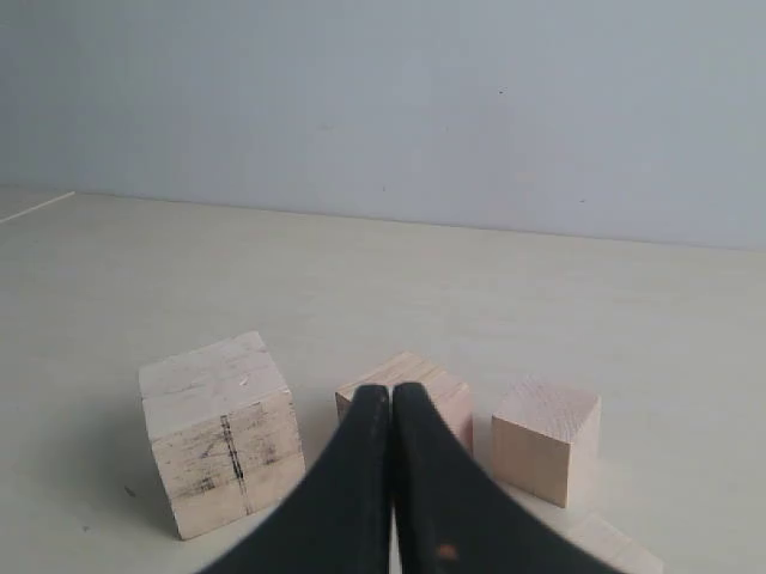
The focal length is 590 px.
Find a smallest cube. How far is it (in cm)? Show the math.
Pixel: (546, 425)
Endpoints: (532, 494), (555, 386)
Size in pixels = sqrt((555 - 532)**2 + (494 - 386)**2) = 110 px
True size ~ 6.5 cm
Depth = focal length * true size / size in pixels = 590 * 6.5 / 110 = 34.9 cm
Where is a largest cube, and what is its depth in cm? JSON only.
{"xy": [222, 425], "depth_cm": 32.8}
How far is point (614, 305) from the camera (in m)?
0.541
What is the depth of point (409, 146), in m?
0.695
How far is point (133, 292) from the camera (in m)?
0.640
